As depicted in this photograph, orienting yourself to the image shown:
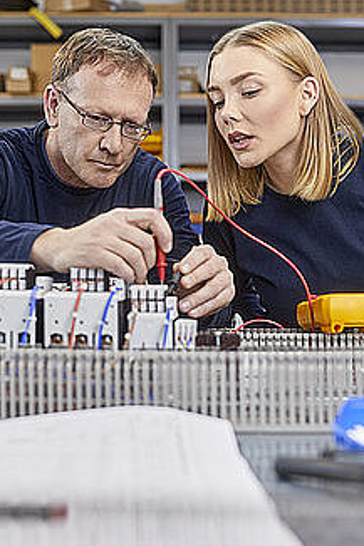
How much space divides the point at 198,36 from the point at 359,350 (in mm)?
4070

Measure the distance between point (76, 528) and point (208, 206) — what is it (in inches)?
60.1

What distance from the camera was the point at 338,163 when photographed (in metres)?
1.93

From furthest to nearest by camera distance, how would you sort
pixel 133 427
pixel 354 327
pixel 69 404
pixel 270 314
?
1. pixel 270 314
2. pixel 354 327
3. pixel 69 404
4. pixel 133 427

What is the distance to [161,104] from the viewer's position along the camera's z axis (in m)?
4.39

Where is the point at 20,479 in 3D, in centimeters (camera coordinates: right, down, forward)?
(-10, 12, 51)

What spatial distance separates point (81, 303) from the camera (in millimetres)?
1044

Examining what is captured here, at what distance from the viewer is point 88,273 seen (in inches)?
44.1

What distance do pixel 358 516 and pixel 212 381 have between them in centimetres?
36

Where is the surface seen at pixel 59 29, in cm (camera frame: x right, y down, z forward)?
(-63, -125, 442)

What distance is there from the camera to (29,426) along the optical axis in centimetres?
68

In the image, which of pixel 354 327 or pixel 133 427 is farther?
pixel 354 327

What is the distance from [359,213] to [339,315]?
0.70 meters

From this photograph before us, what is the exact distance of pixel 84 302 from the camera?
1046mm

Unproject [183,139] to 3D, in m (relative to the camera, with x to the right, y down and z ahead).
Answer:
(0.01, -0.75, 4.84)

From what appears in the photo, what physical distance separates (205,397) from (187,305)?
17.7 inches

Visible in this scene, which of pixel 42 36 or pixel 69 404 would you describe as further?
pixel 42 36

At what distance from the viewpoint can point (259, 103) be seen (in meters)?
1.88

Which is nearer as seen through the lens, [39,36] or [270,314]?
[270,314]

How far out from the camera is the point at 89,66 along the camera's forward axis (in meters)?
1.82

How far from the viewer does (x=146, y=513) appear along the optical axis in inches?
18.7

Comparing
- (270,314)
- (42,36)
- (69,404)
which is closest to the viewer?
(69,404)

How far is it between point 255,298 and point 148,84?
52 centimetres
